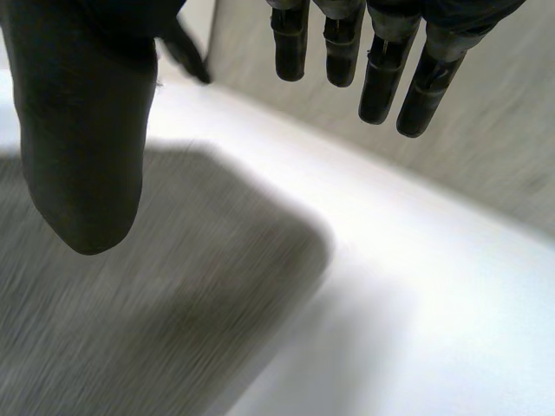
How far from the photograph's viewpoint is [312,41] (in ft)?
2.337

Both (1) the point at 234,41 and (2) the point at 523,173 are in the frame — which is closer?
(2) the point at 523,173

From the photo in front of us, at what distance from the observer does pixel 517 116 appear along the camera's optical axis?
0.521m

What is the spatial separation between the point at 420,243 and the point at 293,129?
0.373m

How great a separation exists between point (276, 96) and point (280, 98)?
0.57 inches

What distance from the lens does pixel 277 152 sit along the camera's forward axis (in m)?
0.523

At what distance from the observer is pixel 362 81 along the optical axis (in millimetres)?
659

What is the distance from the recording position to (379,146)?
670 millimetres

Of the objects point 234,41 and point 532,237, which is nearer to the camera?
point 532,237

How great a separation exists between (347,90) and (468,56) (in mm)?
219

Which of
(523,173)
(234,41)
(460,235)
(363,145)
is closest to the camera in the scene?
(460,235)

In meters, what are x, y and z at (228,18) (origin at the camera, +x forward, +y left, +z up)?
(0.845, 0.114, 0.465)

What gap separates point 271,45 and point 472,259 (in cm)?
62.6

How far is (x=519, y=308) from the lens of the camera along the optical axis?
0.318 meters

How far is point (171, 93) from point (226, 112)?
126 mm

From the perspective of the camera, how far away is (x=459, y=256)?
0.381 meters

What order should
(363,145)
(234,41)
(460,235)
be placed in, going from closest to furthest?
(460,235) → (363,145) → (234,41)

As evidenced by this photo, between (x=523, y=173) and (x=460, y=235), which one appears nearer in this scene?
(x=460, y=235)

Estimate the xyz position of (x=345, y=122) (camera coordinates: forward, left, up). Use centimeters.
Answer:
(70.5, -14.7, 17.0)

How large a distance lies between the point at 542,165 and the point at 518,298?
0.954 ft

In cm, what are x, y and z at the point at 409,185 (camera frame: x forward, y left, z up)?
(56.4, -22.4, 3.2)

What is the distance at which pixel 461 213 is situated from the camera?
1.680 ft

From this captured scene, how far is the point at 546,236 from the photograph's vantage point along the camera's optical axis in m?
0.525
